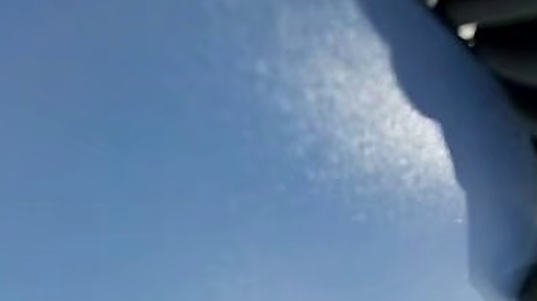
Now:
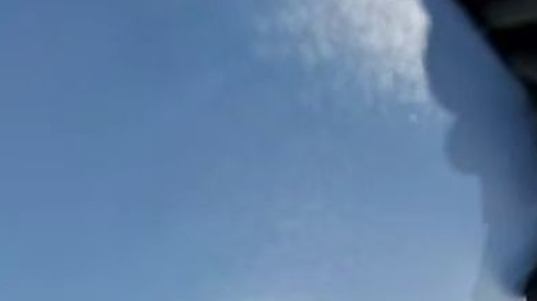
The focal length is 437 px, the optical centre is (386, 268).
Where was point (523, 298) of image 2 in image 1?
on the gripper
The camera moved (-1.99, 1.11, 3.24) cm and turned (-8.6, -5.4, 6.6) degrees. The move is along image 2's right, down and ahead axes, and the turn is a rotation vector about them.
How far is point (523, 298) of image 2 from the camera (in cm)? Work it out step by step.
In image 1: it moves with the camera, so can't triangulate
Depth ≈ 10.8 cm
